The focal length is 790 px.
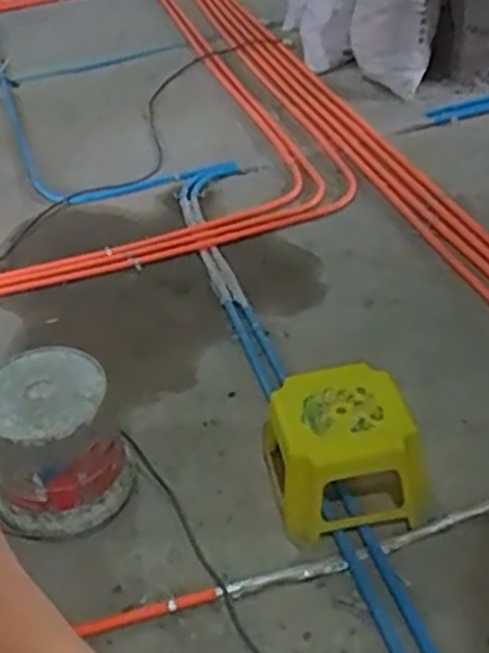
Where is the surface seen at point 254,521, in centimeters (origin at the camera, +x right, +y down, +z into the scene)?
(1.8, 36.8, 150.7)

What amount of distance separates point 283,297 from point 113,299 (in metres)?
0.45

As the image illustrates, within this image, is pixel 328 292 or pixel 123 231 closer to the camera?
pixel 328 292

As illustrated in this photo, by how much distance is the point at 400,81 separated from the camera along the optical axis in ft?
8.75

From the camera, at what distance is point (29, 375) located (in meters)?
1.45

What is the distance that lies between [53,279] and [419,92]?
137.4 cm

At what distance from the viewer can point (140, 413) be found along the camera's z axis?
5.739ft

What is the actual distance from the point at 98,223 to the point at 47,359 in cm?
94.9

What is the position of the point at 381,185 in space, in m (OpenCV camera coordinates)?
(0.397, -0.410, 2.333)

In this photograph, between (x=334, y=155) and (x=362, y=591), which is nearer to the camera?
(x=362, y=591)

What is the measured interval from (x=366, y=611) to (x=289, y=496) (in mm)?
233

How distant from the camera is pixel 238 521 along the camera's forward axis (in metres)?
1.51

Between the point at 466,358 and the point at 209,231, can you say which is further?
the point at 209,231

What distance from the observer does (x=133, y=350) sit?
1914mm

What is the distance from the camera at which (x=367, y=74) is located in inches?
109.39

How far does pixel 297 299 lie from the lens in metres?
2.02

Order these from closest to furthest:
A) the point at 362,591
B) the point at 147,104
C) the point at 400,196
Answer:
the point at 362,591, the point at 400,196, the point at 147,104

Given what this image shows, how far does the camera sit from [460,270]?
2003 mm

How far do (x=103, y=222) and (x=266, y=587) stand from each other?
1297mm

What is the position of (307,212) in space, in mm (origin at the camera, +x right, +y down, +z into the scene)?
(177, -322, 2253)

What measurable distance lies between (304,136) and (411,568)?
1.49m

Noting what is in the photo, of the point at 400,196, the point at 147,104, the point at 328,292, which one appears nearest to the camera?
the point at 328,292

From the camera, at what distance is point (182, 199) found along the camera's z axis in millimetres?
2323
